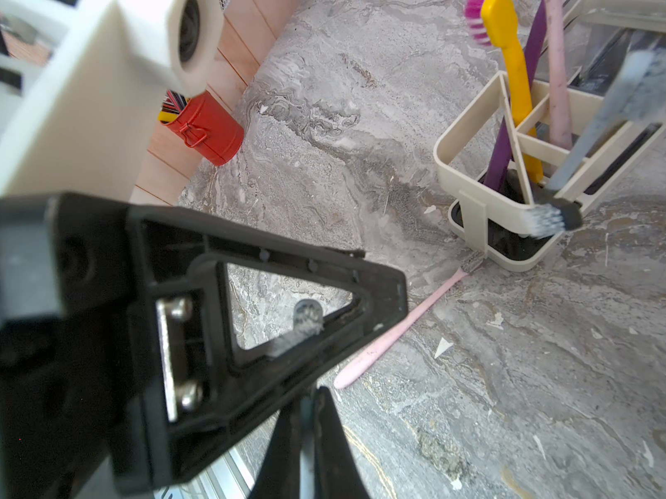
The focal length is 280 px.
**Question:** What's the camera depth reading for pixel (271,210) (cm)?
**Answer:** About 43.1 cm.

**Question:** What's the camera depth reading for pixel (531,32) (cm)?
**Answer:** About 17.0 cm.

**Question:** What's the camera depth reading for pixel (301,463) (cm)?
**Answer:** About 6.5 cm.

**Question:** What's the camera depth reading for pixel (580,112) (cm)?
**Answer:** About 18.5 cm.

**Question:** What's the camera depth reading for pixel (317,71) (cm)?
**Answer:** About 49.8 cm.

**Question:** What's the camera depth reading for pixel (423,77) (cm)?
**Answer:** About 38.4 cm.

